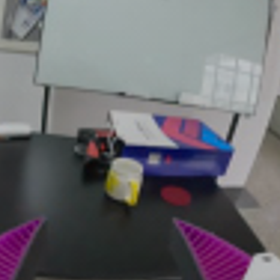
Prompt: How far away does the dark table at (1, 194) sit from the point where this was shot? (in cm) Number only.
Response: 55.9

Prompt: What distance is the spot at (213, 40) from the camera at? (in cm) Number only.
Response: 123.9

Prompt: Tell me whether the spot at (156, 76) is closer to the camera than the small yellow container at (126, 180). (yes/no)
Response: no

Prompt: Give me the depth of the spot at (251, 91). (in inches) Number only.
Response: 54.8

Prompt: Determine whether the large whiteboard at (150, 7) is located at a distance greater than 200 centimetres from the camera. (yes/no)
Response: no

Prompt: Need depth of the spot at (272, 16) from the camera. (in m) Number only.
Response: 1.635

